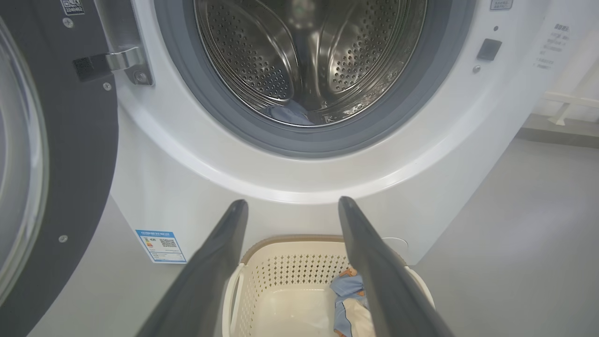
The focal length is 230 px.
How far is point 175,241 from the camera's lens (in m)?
0.427

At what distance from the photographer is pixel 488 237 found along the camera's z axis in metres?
0.649

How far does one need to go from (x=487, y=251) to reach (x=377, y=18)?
66.5 centimetres

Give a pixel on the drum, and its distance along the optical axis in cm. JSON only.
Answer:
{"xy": [308, 61], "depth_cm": 57.4}

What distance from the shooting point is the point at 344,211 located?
3.74 inches

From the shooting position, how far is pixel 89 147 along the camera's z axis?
206mm

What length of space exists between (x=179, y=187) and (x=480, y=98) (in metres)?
0.433

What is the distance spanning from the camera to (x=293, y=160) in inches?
13.67

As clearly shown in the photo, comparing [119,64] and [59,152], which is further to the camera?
[119,64]

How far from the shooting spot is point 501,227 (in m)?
0.686

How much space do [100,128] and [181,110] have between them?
9.4cm

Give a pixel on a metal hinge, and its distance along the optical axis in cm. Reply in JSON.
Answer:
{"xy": [121, 61], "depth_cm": 22.3}

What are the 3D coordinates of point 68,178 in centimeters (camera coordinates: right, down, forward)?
(-20.1, -0.2, 19.1)

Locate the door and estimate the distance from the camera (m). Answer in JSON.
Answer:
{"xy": [70, 140], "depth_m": 0.186}

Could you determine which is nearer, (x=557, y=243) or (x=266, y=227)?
(x=266, y=227)

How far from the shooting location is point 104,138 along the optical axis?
221 mm

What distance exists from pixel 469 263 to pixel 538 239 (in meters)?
0.298

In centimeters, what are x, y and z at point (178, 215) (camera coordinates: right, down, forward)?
(-20.3, 5.8, 38.2)

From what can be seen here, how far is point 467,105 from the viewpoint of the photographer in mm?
297

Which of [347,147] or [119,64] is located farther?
[347,147]
